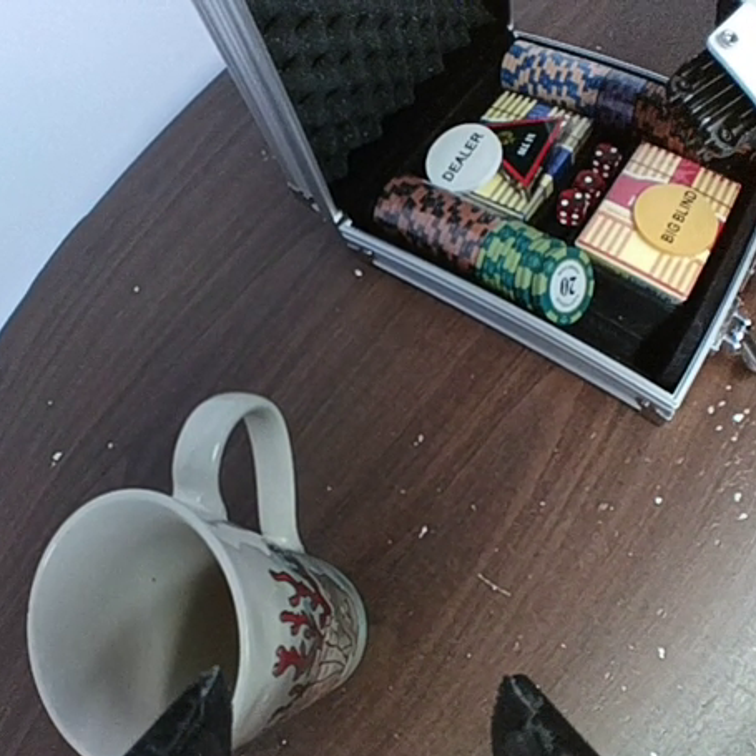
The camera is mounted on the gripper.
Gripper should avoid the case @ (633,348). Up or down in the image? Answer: Down.
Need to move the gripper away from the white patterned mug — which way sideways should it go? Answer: Right.
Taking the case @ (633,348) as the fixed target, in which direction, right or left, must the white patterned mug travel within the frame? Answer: Right.
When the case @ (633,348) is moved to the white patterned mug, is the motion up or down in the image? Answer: Down.
